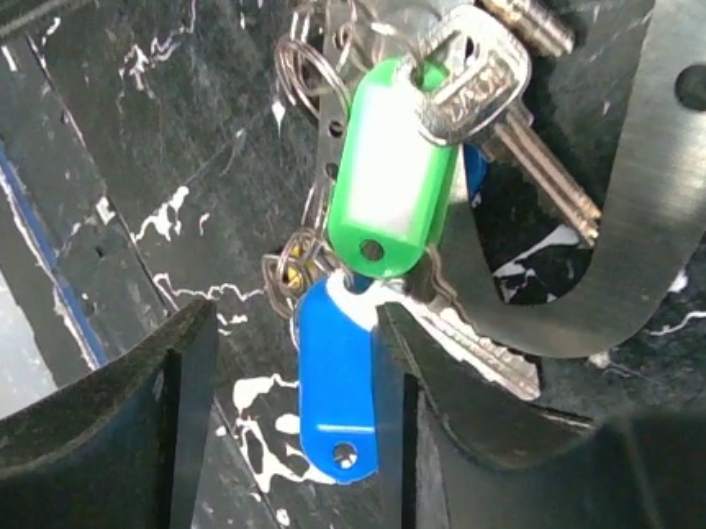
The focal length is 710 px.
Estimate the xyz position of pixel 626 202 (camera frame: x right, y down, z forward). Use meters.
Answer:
(0.050, -0.012, 0.132)

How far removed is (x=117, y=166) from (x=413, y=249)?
138mm

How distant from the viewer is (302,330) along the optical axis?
0.172 m

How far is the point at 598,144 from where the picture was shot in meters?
0.133

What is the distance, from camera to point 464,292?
157 millimetres

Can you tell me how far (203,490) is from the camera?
0.942 feet

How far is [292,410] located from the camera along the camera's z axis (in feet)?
0.735

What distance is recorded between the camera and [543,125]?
0.139m

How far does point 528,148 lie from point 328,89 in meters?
0.046

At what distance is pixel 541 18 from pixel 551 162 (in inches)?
1.06

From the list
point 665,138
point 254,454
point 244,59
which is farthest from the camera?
point 254,454

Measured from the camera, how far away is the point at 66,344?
322 millimetres

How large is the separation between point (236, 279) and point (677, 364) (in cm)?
12.9

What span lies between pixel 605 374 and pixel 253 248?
0.347 feet

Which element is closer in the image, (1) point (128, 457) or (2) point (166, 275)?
(1) point (128, 457)

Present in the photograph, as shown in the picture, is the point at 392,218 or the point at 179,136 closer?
the point at 392,218

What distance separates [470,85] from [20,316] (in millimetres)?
292

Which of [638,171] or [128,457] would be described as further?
[638,171]

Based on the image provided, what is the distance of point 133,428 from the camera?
0.085m

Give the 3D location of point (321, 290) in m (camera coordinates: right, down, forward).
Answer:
(-0.008, 0.006, 0.170)

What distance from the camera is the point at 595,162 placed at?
0.135 meters

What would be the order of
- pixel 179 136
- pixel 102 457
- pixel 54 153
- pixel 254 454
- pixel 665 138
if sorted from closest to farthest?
pixel 102 457, pixel 665 138, pixel 179 136, pixel 254 454, pixel 54 153

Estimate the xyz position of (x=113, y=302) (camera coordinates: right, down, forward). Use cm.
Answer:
(-9.7, 1.5, 28.5)
